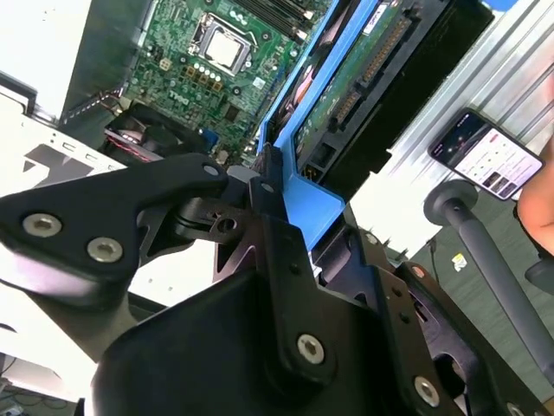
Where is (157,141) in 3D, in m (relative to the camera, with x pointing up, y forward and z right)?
(0.068, 0.363, -0.126)

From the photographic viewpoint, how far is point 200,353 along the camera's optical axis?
61 mm

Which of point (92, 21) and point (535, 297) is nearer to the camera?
point (92, 21)

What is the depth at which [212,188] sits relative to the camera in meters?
0.102

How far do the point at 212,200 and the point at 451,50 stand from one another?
0.086 metres

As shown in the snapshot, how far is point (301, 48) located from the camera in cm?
41.0

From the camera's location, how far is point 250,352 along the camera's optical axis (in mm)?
66

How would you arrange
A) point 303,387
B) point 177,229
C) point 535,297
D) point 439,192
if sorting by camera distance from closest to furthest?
point 303,387 → point 177,229 → point 439,192 → point 535,297

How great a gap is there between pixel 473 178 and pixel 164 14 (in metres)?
0.471

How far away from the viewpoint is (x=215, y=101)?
44.7cm

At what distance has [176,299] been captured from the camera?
2.192ft

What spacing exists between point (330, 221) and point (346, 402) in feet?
0.224

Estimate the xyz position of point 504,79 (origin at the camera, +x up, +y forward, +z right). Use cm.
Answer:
(16.5, 44.1, 29.7)

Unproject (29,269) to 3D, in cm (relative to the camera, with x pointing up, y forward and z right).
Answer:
(-1.1, 6.1, -4.4)

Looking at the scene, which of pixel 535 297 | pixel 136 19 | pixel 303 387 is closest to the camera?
pixel 303 387

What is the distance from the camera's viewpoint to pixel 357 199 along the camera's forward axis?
53.8cm

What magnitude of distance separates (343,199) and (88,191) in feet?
0.278

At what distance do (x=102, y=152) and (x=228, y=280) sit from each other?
29.8cm

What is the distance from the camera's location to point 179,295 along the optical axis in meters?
0.662

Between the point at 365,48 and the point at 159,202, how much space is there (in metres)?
0.090

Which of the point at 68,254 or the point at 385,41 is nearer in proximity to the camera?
the point at 68,254

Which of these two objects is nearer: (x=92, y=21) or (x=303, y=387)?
(x=303, y=387)

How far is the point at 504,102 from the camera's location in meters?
0.457
